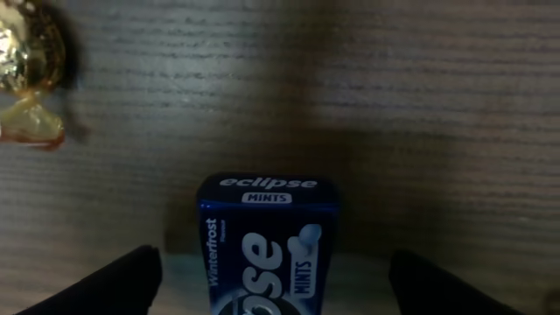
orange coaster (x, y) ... not in the image
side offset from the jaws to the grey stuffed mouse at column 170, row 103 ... not in view
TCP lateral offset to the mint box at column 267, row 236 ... 3 mm to the left
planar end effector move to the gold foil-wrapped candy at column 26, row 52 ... 64 mm to the left, 64 mm up
